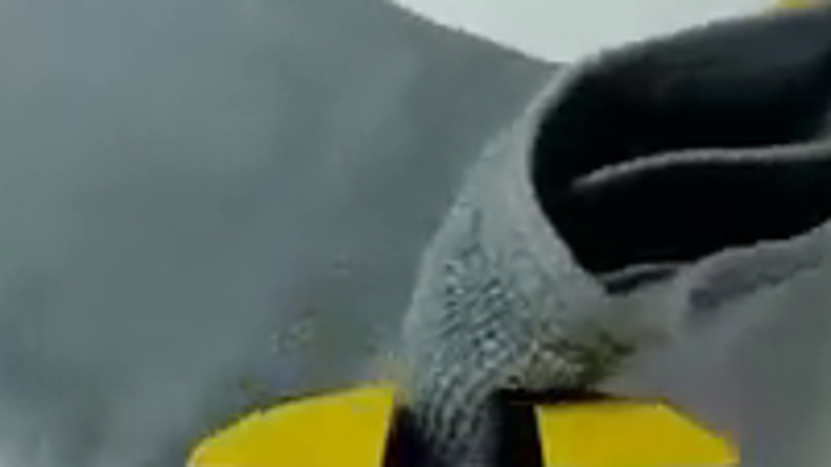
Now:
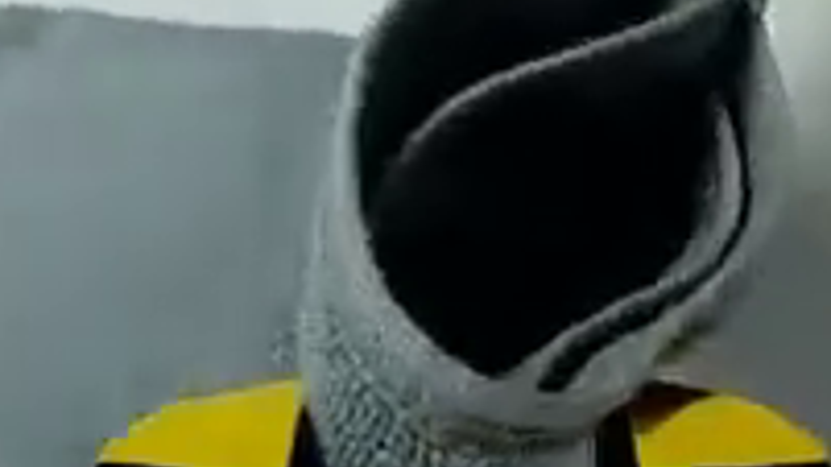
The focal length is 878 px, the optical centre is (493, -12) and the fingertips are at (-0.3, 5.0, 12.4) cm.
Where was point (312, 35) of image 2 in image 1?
out of view
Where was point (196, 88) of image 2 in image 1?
[231, 17]
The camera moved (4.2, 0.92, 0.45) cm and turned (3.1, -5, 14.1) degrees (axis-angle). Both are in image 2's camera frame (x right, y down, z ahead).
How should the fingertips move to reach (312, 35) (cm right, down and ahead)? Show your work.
In image 1: out of view, so can't triangulate
Depth ≈ 31.3 cm
Right of the camera = (x - centre x) · depth / focal length = (312 - 493) · 31.3 / 878 = -6.5 cm
Down from the camera = (y - centre y) · depth / focal length = (35 - (-12)) · 31.3 / 878 = 1.7 cm
From the fingertips = (right, down, depth) - fingertips = (-6.5, 1.7, 31.3) - (-0.3, 5.0, 12.4) = (-6.2, -3.3, 18.9) cm
Between the fingers? no
